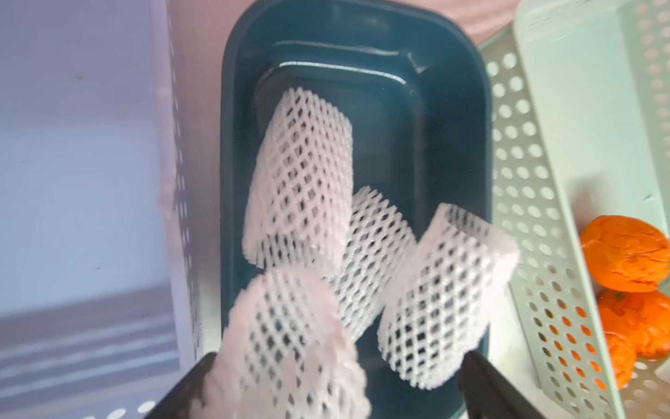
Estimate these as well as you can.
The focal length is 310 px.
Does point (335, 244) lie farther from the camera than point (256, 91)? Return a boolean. false
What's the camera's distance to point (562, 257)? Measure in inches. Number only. 8.7
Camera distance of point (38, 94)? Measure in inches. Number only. 7.0
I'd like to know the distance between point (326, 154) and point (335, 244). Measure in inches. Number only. 2.0
